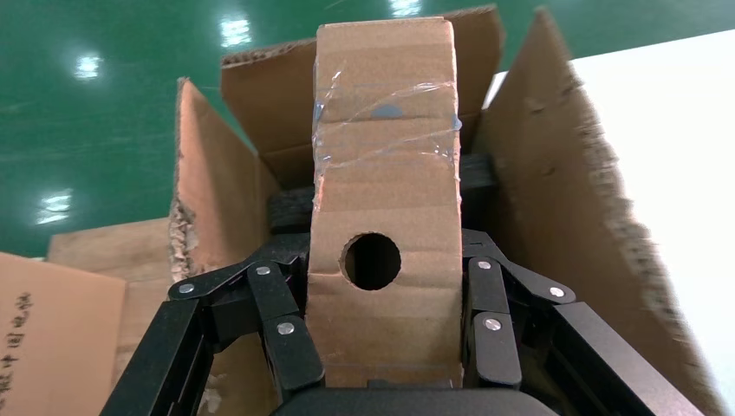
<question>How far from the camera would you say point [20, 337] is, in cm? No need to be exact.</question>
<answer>~78 cm.</answer>
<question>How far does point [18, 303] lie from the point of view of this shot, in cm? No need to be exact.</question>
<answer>~79 cm.</answer>
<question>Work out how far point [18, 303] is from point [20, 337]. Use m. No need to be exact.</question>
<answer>~0.07 m.</answer>
